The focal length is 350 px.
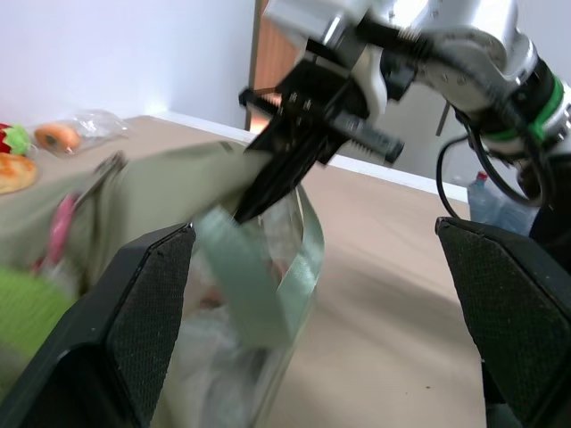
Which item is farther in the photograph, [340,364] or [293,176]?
[340,364]

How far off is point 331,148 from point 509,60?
0.450 ft

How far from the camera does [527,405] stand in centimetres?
6.4

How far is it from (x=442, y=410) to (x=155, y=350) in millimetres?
268

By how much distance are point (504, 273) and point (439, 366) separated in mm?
271

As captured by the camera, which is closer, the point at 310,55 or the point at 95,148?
the point at 310,55

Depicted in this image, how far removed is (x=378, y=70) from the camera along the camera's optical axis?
0.21m

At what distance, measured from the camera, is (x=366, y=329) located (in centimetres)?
32.9

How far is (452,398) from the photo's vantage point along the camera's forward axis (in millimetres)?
273

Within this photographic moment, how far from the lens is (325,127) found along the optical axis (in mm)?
205

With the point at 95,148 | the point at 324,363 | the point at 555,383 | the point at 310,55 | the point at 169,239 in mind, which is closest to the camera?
the point at 555,383

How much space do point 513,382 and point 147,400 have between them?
72 millimetres

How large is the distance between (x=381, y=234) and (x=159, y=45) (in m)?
0.72

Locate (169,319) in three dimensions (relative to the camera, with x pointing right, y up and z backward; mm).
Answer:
(-27, -24, -81)

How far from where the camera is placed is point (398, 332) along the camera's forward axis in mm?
331

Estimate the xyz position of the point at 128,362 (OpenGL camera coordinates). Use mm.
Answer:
(-28, -26, -62)

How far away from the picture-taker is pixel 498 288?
7.5 centimetres

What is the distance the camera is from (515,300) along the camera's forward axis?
6.9 centimetres

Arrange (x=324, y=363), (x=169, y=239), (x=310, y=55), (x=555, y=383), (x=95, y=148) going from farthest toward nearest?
(x=95, y=148), (x=324, y=363), (x=310, y=55), (x=169, y=239), (x=555, y=383)

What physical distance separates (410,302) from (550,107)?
217 millimetres

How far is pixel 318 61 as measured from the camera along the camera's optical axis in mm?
206

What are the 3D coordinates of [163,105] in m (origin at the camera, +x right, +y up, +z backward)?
(-0.324, 0.283, -0.916)

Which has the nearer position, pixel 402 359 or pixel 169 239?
pixel 169 239
